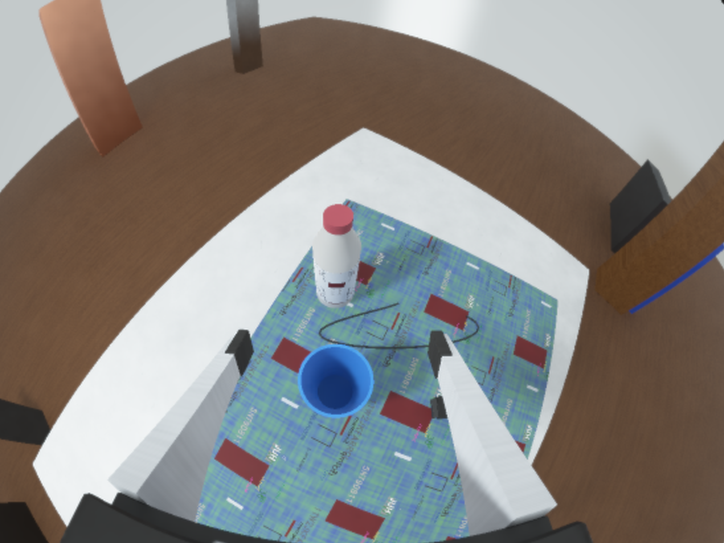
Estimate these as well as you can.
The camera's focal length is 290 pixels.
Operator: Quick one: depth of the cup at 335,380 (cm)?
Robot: approx. 34.7 cm
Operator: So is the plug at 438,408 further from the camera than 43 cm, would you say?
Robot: no
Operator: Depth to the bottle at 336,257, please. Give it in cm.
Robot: approx. 29.9 cm
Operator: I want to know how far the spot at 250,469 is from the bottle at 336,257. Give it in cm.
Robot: approx. 28.3 cm
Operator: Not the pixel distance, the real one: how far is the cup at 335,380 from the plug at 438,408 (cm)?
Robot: approx. 13.9 cm
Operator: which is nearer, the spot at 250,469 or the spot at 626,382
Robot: the spot at 250,469
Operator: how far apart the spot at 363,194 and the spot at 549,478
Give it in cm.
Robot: approx. 124.0 cm
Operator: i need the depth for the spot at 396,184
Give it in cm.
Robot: approx. 54.9 cm
